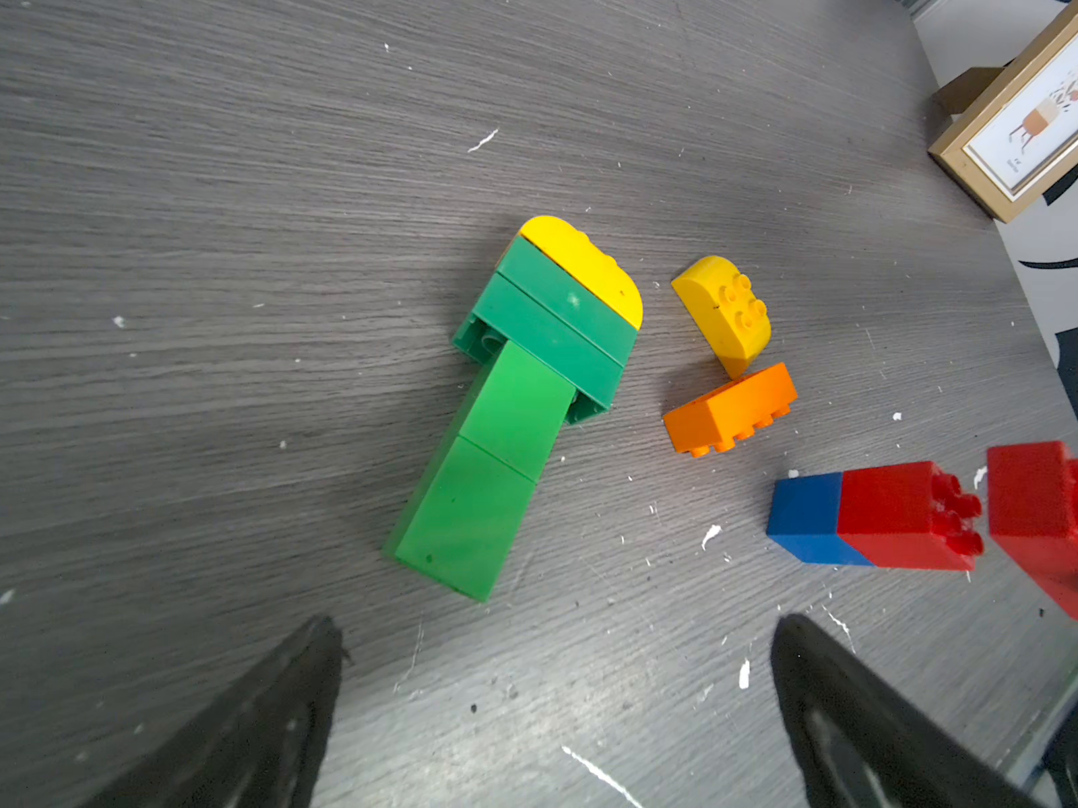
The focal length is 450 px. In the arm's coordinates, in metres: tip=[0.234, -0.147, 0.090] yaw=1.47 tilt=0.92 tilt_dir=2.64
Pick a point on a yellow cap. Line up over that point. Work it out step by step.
Yellow cap: pixel (584, 270)
Spot straight below the gripper: (449, 613)
Error right in the image ≈ 0.036 m
Error up in the image ≈ 0.120 m
Image right, in the arm's axes = (cos(yaw), sin(yaw)) = (cos(1.47), sin(1.47)) = (0.101, 0.995)
Image up, in the arm's axes = (-sin(yaw), cos(yaw)) = (-0.995, 0.101)
Move = error right × image right + error up × image up = 0.036 × (0.101, 0.995) + 0.120 × (-0.995, 0.101) = (-0.116, 0.048) m
New position = tip + move = (0.234, -0.147) + (-0.116, 0.048) = (0.118, -0.099) m
Distance to move = √((-0.116)² + 0.048²) = 0.126 m
Lined up before moving (within 0.02 m)? 0.126 ≥ 0.02, so no
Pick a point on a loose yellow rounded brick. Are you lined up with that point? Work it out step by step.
Loose yellow rounded brick: pixel (723, 315)
Spot straight below the gripper: (449, 613)
Error right in the image ≈ 0.130 m
Error up in the image ≈ 0.131 m
Image right, in the arm's axes = (cos(yaw), sin(yaw)) = (cos(1.47), sin(1.47)) = (0.101, 0.995)
Image up, in the arm's axes = (-sin(yaw), cos(yaw)) = (-0.995, 0.101)
Move = error right × image right + error up × image up = 0.130 × (0.101, 0.995) + 0.131 × (-0.995, 0.101) = (-0.117, 0.143) m
New position = tip + move = (0.234, -0.147) + (-0.117, 0.143) = (0.117, -0.004) m
Distance to move = √((-0.117)² + 0.143²) = 0.185 m
Lined up (within 0.02 m)? 0.185 ≥ 0.02, so no
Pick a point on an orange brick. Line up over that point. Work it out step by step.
Orange brick: pixel (731, 410)
Spot straight below the gripper: (449, 613)
Error right in the image ≈ 0.114 m
Error up in the image ≈ 0.077 m
Image right, in the arm's axes = (cos(yaw), sin(yaw)) = (cos(1.47), sin(1.47)) = (0.101, 0.995)
Image up, in the arm's axes = (-sin(yaw), cos(yaw)) = (-0.995, 0.101)
Move = error right × image right + error up × image up = 0.114 × (0.101, 0.995) + 0.077 × (-0.995, 0.101) = (-0.065, 0.121) m
New position = tip + move = (0.234, -0.147) + (-0.065, 0.121) = (0.169, -0.026) m
Distance to move = √((-0.065)² + 0.121²) = 0.137 m
Lined up before moving (within 0.02 m)? 0.137 ≥ 0.02, so no
